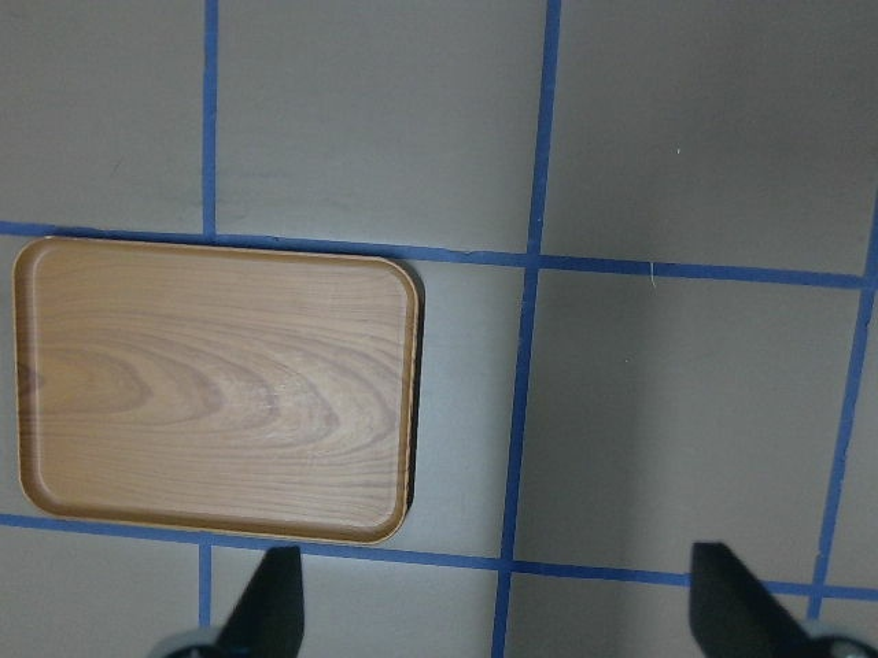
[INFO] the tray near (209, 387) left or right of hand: left
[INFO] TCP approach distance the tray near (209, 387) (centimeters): 33.4
